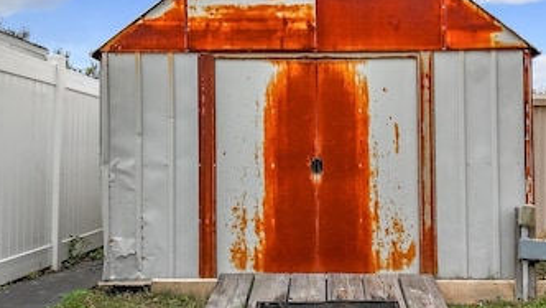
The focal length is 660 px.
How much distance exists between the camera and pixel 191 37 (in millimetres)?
5592

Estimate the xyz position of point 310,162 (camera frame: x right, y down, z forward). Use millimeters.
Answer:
(314, 71, 5515)

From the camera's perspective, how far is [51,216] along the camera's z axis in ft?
23.0

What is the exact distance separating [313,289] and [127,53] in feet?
8.13

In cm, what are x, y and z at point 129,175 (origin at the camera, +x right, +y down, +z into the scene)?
(-119, 18, 557)

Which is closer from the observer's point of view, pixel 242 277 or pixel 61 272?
pixel 242 277

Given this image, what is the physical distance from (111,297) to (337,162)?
2.16 metres

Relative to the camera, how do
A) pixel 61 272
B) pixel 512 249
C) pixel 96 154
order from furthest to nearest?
pixel 96 154
pixel 61 272
pixel 512 249

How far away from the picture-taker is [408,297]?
4.86 m

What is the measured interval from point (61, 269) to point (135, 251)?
1.83m

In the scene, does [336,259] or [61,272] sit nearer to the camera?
[336,259]

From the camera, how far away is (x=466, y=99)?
536 cm

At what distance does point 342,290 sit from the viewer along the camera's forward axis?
5051mm

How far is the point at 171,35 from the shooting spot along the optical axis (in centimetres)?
560

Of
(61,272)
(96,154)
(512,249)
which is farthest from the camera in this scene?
(96,154)

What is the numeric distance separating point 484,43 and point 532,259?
1.79 m

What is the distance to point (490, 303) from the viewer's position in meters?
5.13

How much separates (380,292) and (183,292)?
164 centimetres

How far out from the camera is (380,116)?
5.49 metres

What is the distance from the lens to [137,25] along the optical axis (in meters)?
5.62

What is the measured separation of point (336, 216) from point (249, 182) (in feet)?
2.59

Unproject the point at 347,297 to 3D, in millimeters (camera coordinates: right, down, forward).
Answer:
(568, 1084, 4923)
